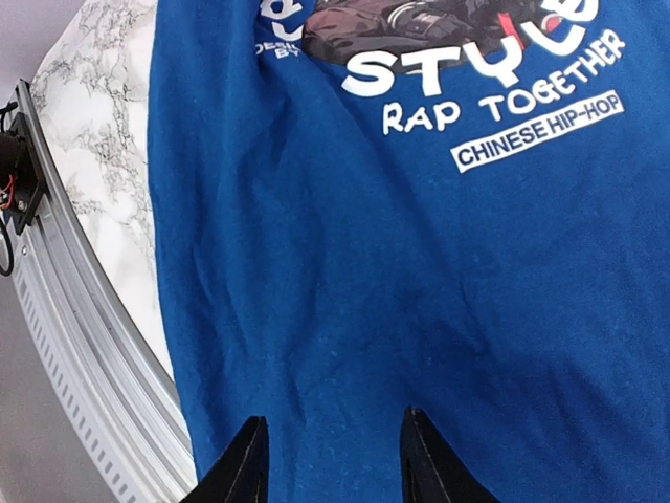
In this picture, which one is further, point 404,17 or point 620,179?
point 404,17

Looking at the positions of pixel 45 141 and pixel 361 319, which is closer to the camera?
pixel 361 319

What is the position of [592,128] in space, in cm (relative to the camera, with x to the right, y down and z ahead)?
(11.9, -5.4, 12.5)

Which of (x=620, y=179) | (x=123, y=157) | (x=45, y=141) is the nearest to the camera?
(x=620, y=179)

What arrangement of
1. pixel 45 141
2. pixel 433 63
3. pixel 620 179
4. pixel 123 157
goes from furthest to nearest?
1. pixel 45 141
2. pixel 123 157
3. pixel 433 63
4. pixel 620 179

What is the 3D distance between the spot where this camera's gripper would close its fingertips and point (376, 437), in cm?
6.3

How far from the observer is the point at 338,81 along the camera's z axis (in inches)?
6.75

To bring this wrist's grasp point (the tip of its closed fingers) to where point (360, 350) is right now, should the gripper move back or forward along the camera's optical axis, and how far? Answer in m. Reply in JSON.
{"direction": "forward", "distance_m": 0.058}

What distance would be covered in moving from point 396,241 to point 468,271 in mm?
33

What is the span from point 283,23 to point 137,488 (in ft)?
1.07

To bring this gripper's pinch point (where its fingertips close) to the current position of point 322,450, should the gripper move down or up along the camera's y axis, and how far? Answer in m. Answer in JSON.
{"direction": "down", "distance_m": 0.042}

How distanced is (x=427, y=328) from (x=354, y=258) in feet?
0.14

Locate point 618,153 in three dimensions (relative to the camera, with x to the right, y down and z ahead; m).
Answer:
(0.129, -0.042, 0.120)

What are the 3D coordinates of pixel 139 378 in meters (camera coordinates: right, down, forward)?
(-0.120, 0.083, 0.201)

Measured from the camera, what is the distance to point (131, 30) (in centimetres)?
26.4

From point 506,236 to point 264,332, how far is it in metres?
0.12

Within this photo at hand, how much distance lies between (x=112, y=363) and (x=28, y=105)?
1.304 ft

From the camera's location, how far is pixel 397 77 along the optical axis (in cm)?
16.1

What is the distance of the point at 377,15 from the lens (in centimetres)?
17.1

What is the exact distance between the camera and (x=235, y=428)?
16.9 centimetres

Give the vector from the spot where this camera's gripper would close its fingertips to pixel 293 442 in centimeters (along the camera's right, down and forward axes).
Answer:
(-1.7, 4.2, 6.3)

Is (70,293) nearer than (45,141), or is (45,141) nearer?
(70,293)

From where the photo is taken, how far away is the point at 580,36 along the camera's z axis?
0.13 meters

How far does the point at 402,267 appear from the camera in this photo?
149 mm

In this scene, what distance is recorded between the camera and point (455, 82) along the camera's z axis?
15.0 cm

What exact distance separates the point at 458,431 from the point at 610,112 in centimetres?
15.8

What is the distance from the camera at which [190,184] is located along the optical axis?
0.19m
